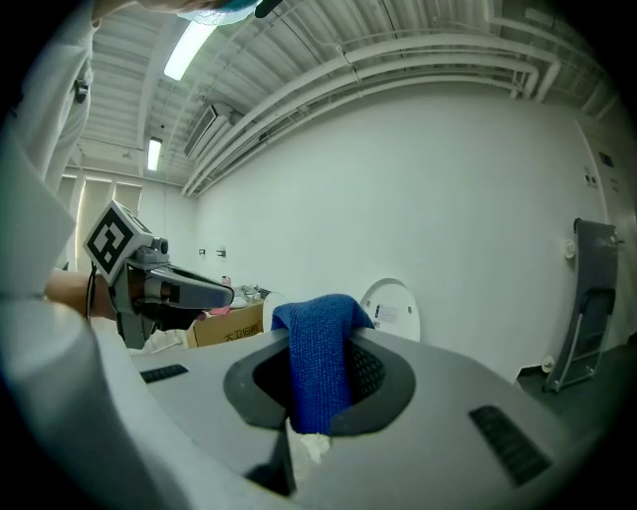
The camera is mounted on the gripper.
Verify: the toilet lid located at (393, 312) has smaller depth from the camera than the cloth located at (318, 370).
No
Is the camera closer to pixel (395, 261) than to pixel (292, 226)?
Yes
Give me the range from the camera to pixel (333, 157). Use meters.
About 1.275 meters
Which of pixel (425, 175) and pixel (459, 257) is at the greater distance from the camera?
Pixel (425, 175)
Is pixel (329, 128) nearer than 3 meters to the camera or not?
Yes
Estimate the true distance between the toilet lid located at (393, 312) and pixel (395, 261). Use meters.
About 0.339 meters
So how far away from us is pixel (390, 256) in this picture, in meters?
About 0.982 meters
